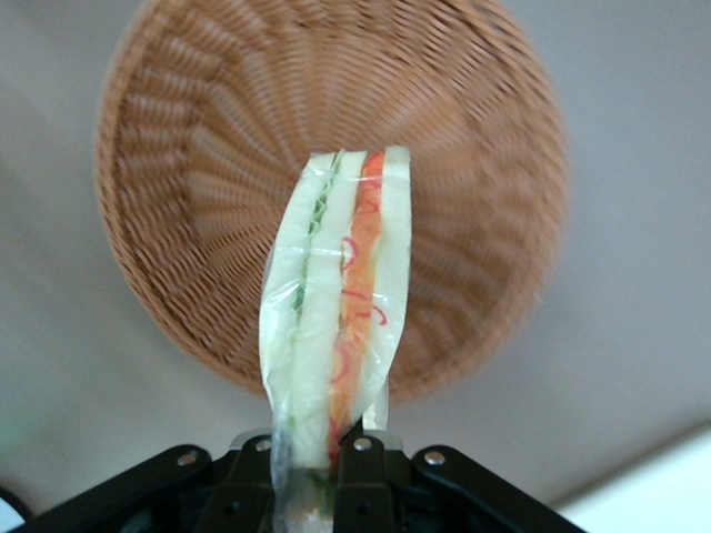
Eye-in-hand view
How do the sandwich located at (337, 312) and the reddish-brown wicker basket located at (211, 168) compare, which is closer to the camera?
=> The sandwich
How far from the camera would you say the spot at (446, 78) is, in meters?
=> 0.267 m
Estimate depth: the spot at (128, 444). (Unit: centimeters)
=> 43.5 cm
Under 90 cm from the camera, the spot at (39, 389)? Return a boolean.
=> True
